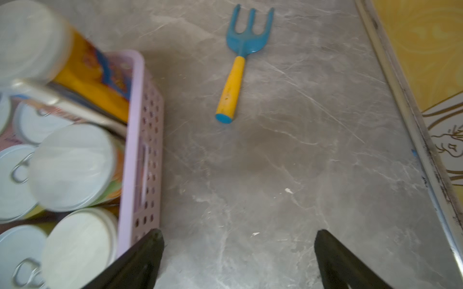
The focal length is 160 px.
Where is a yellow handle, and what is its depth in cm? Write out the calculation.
Position in the image: (229, 99)
Edge pixels: (222, 122), (240, 56)
Apparent span = √((240 − 222)² + (122 − 56)²) = 68 px
Physical span ≈ 10.7 cm
Distance from the camera = focal length × physical span / apparent span = 160 × 10.7 / 68 = 25.2 cm
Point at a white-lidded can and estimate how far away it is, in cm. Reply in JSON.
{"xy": [76, 169], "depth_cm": 15.5}
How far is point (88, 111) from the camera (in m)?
0.153
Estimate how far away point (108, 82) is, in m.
0.157
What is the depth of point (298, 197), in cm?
22.3
